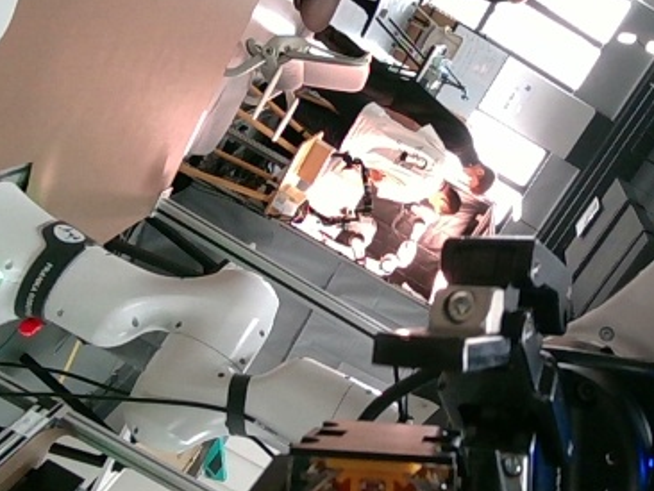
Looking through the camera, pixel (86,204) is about 1.298 m away.
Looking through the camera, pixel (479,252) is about 0.201 m away.
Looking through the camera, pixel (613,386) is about 0.222 m away.
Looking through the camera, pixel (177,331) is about 1.000 m away.
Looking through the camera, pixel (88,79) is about 1.037 m away.
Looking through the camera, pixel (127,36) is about 1.073 m away.
